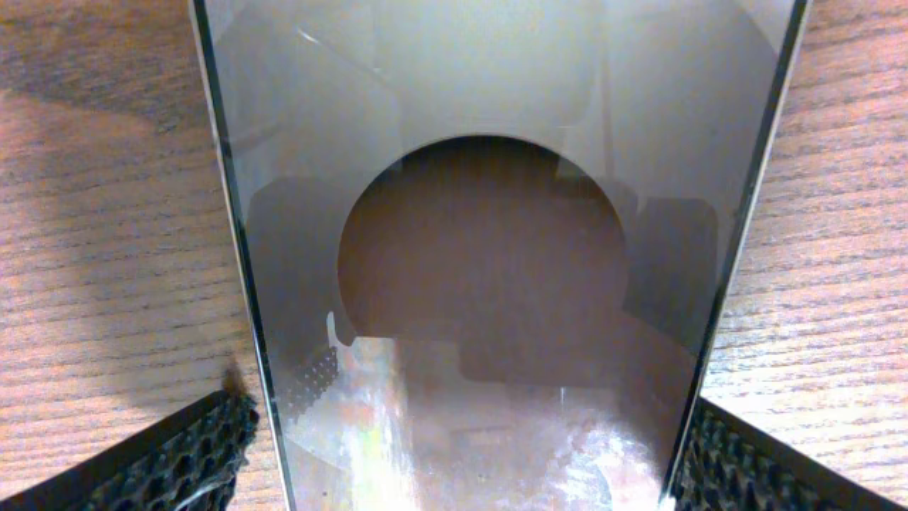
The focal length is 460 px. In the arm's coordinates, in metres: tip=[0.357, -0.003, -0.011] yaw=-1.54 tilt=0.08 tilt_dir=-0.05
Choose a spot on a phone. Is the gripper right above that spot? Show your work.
Phone: at (483, 213)
Spot straight below the gripper: (453, 418)
Gap right in the picture ≈ 0.005 m
Gap up in the picture ≈ 0.045 m
Picture right, in the arm's axes = (cos(yaw), sin(yaw)) = (cos(-1.54), sin(-1.54)) = (0.031, -1.000)
Picture up, in the arm's axes = (-sin(yaw), cos(yaw)) = (1.000, 0.031)
Move = gap right × picture right + gap up × picture up = 0.005 × (0.031, -1.000) + 0.045 × (1.000, 0.031) = (0.045, -0.004) m
Target = tip + move = (0.357, -0.003) + (0.045, -0.004) = (0.402, -0.007) m
Distance to move = √(0.045² + (-0.004)²) = 0.045 m
Lined up (within 0.02 m)? 0.045 ≥ 0.02, so no
